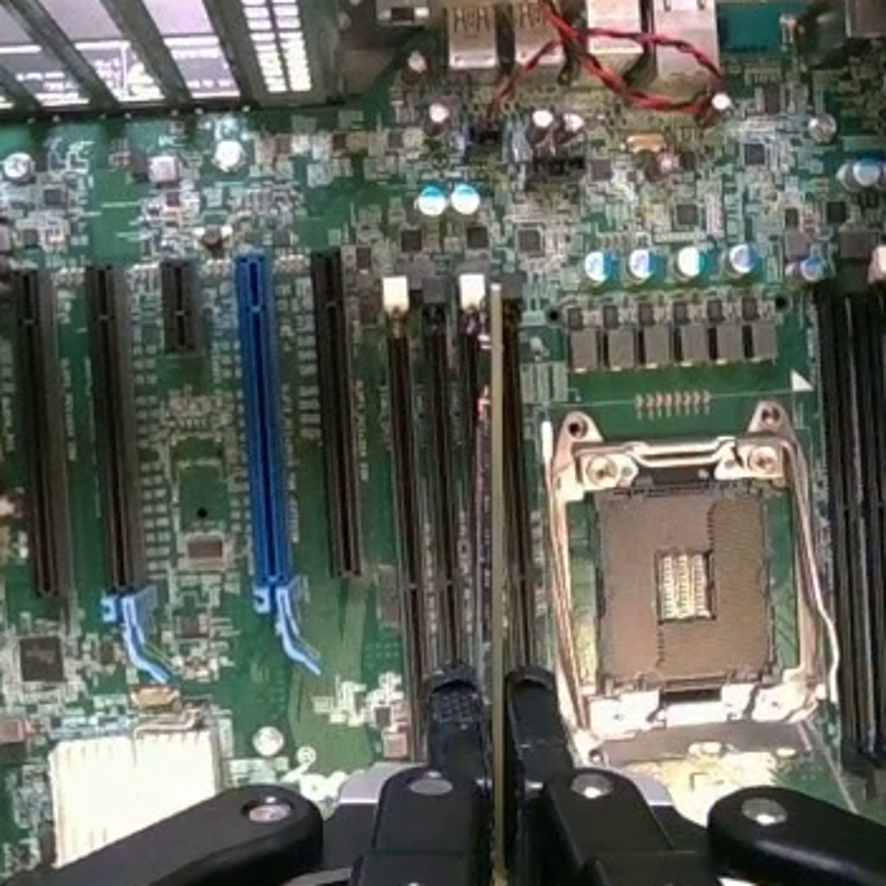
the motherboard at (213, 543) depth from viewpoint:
27.8 cm
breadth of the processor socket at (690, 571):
7.4 cm
